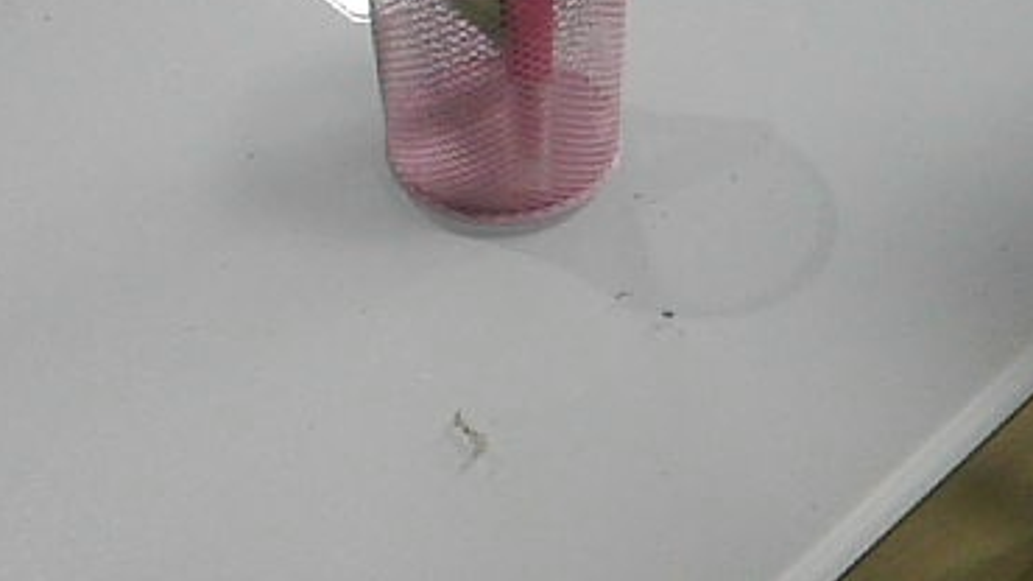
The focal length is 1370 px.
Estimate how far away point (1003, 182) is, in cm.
45.3
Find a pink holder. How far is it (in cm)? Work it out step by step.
Position in the image: (501, 62)
Endpoints: (372, 13), (623, 13)
Size in the image = 623 − 372 = 251 px
Real size ≈ 7.5 cm
Distance = focal length × real size / size in the image = 1370 × 7.5 / 251 = 40.9 cm
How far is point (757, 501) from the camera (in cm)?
38.2
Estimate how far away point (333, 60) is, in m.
0.501
